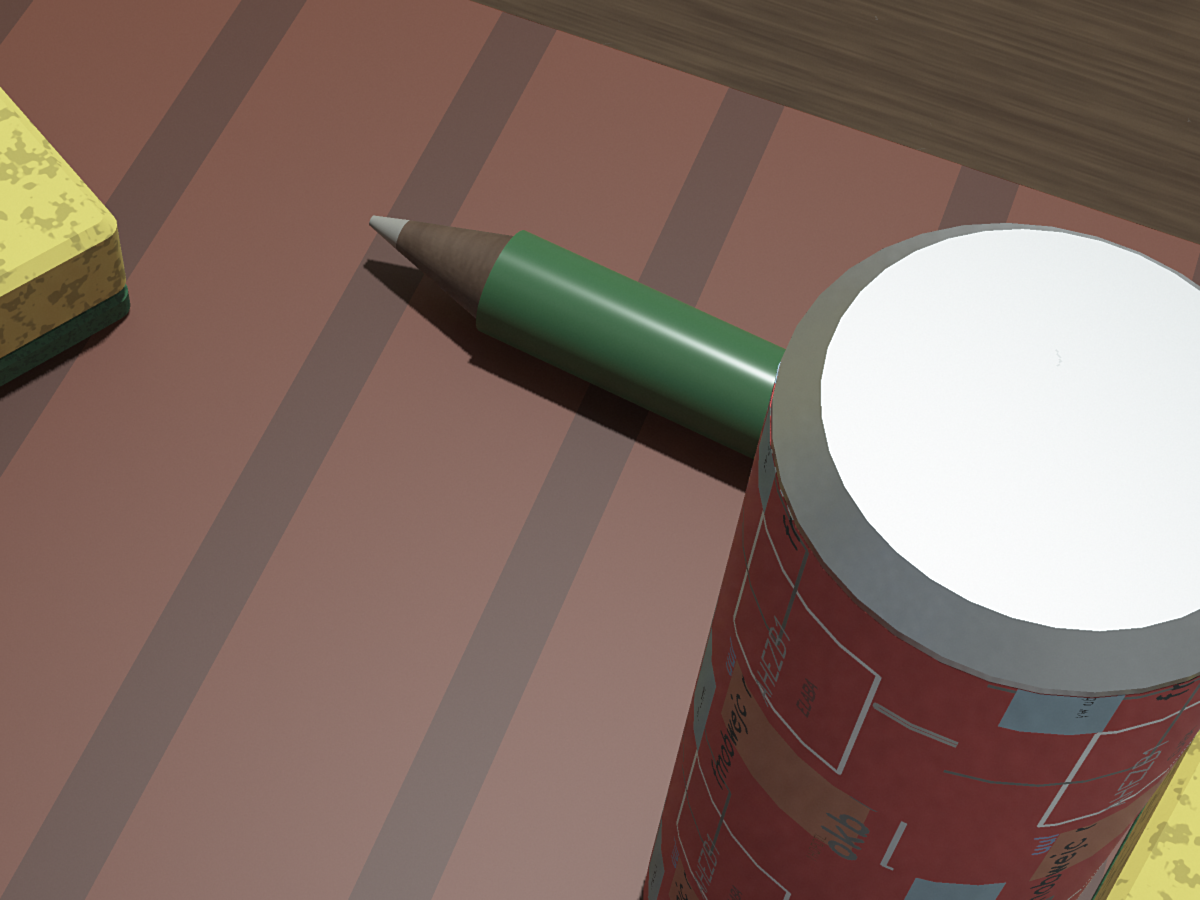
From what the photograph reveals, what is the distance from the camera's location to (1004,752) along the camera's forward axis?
0.661ft

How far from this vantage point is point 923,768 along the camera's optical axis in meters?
0.208

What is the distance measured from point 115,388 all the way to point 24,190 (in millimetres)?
35

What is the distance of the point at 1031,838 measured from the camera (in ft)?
0.718

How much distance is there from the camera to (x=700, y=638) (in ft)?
1.109

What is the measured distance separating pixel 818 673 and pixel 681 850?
0.070 meters

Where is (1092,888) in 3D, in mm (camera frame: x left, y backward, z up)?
(-73, -320, -65)

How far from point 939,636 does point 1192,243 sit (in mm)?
220

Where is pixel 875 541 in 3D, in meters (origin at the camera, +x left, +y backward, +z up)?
(-0.025, -0.193, -0.008)

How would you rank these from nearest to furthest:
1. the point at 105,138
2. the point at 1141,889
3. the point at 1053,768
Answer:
the point at 1053,768 < the point at 1141,889 < the point at 105,138

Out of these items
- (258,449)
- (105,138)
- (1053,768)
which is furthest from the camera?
(105,138)

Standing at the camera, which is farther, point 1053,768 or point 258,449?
point 258,449

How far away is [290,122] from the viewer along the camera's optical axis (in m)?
0.389

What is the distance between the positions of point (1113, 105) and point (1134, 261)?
3.583 feet

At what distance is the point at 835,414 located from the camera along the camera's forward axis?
0.200 metres

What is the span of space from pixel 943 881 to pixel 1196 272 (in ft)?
0.623

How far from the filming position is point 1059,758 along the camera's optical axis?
202mm

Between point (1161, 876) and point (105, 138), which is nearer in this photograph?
point (1161, 876)

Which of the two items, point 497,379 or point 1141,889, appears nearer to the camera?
point 1141,889

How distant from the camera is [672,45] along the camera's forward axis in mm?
1258

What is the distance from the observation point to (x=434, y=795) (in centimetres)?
32.0

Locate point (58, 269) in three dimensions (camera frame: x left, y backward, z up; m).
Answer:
(0.086, -0.340, 0.029)
